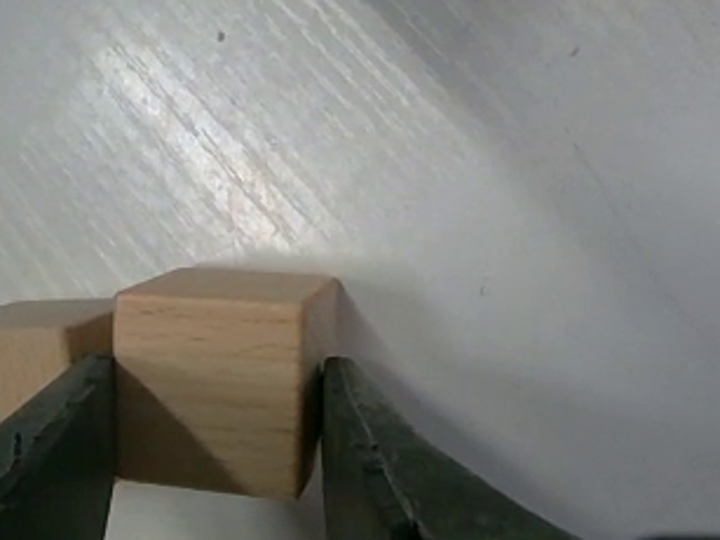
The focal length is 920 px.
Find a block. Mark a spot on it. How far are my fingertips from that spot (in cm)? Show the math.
Where the fingertips would meet: pixel (218, 377), depth ≈ 14.9 cm
Block: pixel (219, 351), depth ≈ 13.5 cm
Forward = object depth − fingertip depth = 13.5 − 14.9 = -1.4 cm
Right of the fingertips ≈ 0.1 cm
Down from the fingertips ≈ -0.6 cm
Distance = √(forward² + right² + down²) = √((-1.4)² + 0.1² + (-0.6)²) = 1.5 cm
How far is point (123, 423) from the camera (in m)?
0.141
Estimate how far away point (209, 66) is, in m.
0.163
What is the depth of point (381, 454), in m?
0.101
